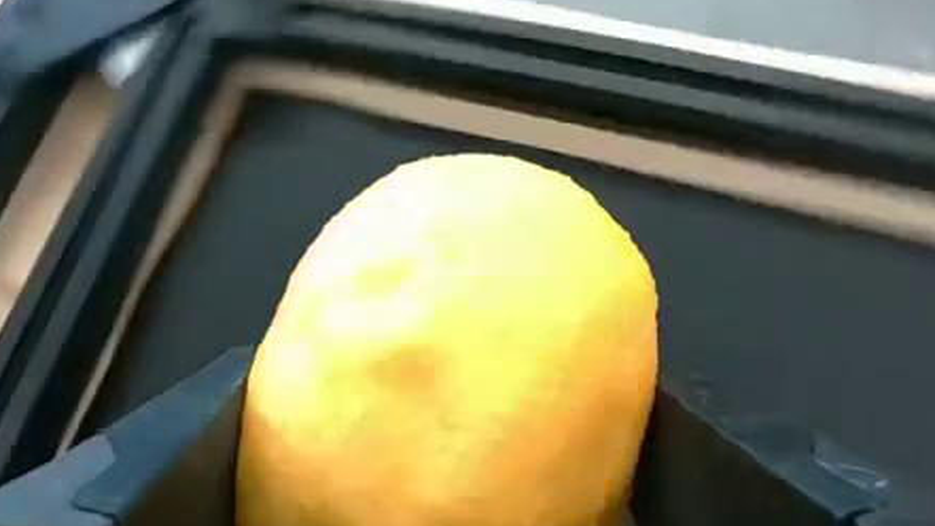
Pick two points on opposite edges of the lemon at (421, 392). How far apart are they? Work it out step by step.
Actual span ≈ 5.1 cm
Opposite edges: (247, 392), (654, 392)
Apparent span = 654 - 247 = 407 px
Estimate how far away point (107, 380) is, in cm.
19.6
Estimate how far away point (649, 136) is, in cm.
20.7
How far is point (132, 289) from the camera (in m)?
0.203
